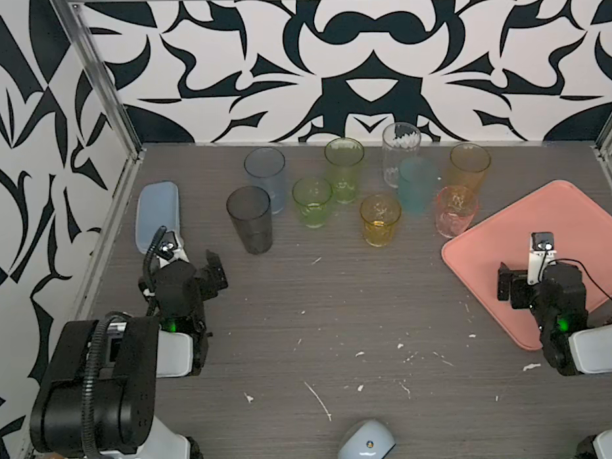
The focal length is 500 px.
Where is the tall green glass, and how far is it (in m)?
(344, 156), 1.039 m
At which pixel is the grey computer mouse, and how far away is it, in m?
(367, 444), 0.714 m
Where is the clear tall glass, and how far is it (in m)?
(400, 139), 1.185 m
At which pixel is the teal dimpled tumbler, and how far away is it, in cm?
(419, 181), 106.9 cm
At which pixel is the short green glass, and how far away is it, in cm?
(308, 191), 102.8 cm
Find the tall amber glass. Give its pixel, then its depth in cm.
(469, 163), 102.3 cm
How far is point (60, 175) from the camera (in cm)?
97.7
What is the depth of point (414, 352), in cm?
90.9
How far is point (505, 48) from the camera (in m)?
1.092
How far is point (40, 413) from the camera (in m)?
0.452
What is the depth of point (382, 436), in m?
0.745
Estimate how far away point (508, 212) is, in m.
1.104
